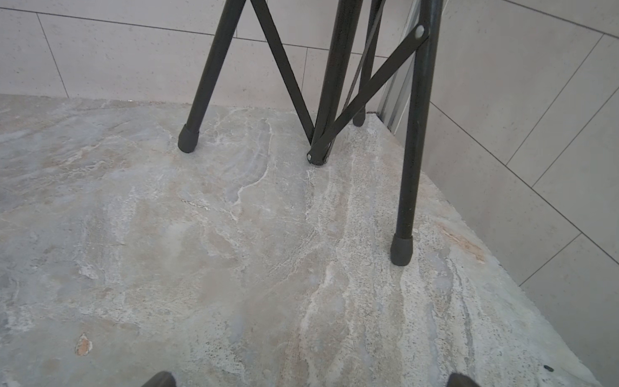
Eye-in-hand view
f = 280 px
Input: Say which is nearer to the lens: pixel (26, 253) or pixel (556, 260).
Output: pixel (26, 253)
Input: What's the z-distance of pixel (576, 217) from the camera? A rough figure will do.
Output: 0.27 m
Input: Compare the depth of pixel (44, 26) and pixel (291, 304). Which is farther?
Output: pixel (44, 26)
